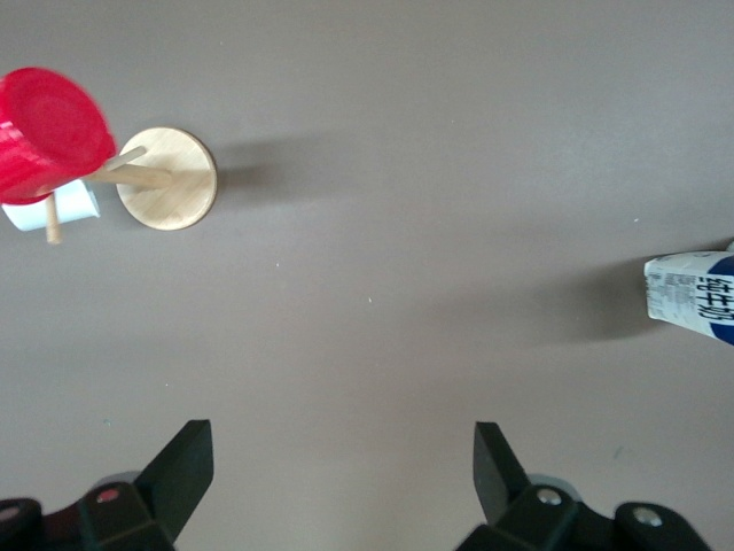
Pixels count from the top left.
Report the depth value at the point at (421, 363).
Approx. 58.1 cm
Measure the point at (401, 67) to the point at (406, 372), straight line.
Approx. 37.7 cm
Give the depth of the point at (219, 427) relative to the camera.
Approx. 60.9 cm
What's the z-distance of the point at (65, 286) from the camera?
Approx. 58.3 cm
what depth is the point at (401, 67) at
Approx. 52.2 cm
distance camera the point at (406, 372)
Approx. 58.4 cm
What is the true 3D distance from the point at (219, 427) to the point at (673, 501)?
Approx. 62.7 cm
